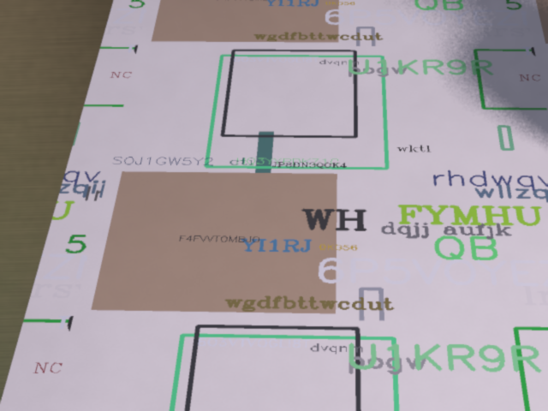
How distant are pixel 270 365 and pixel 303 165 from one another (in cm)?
11.1

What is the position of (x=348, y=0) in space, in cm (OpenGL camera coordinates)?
(3.6, 9.8, -62.0)

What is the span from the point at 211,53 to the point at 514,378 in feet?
0.754

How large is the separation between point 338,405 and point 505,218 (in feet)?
0.376

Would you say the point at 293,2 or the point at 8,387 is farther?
the point at 293,2

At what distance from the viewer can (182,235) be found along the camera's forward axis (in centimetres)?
48.5

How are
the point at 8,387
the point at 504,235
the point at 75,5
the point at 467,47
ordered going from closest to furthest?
1. the point at 8,387
2. the point at 504,235
3. the point at 467,47
4. the point at 75,5

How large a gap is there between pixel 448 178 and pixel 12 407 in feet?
0.634

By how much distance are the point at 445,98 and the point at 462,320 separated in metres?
0.137

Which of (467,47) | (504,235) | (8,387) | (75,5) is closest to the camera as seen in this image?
(8,387)

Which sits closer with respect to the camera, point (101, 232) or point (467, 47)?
point (101, 232)

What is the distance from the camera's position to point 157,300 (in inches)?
18.03

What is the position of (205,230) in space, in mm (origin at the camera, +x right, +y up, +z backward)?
(-26, -9, -487)

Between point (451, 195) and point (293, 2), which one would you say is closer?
point (451, 195)

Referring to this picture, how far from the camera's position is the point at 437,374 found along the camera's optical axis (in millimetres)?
427

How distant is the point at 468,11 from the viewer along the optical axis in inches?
24.00

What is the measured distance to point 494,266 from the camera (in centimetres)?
46.8

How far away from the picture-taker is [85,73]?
576 mm

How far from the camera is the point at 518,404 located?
1.365 feet

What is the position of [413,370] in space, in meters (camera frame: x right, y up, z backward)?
(0.046, -0.055, -0.429)

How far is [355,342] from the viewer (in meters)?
0.440

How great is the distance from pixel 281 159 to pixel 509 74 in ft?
0.382

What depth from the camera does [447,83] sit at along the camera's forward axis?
56.2 centimetres
